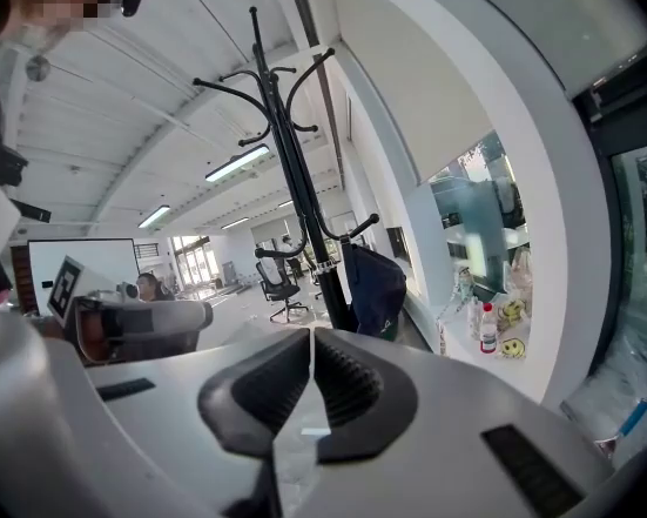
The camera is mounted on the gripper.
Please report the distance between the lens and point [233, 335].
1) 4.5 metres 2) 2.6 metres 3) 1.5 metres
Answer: 2
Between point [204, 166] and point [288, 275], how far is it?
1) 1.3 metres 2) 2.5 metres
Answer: 2
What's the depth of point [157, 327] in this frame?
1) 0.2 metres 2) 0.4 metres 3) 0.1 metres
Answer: 3
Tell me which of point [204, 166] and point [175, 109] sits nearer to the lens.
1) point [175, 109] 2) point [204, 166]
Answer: 1
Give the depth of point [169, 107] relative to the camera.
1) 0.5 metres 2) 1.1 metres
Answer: 2
